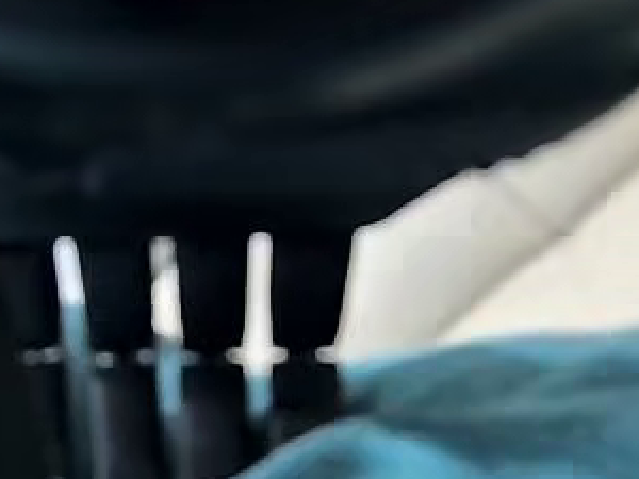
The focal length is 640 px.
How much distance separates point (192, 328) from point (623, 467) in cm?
6.2

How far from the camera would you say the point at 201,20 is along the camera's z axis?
54 mm

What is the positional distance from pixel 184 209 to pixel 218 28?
0.019 m

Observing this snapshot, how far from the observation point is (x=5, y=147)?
0.184 ft

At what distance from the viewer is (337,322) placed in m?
0.104

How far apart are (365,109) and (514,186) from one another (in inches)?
25.40

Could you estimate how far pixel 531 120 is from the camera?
71mm

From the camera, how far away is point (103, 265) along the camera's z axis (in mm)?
90

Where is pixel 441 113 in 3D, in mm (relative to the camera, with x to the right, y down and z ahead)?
(11, -11, 67)

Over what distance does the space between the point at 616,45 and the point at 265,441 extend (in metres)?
0.065

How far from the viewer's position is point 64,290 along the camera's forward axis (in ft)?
0.313

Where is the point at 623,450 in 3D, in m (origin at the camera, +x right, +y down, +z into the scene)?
(0.041, 0.029, 0.092)

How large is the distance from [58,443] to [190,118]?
5.7 cm

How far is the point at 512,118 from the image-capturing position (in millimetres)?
70

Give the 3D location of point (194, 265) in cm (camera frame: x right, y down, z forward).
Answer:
(-1.8, 0.3, 9.2)

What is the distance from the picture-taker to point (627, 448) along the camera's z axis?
0.305 ft

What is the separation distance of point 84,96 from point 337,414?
2.50 inches

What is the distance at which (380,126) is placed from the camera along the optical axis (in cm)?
6.6
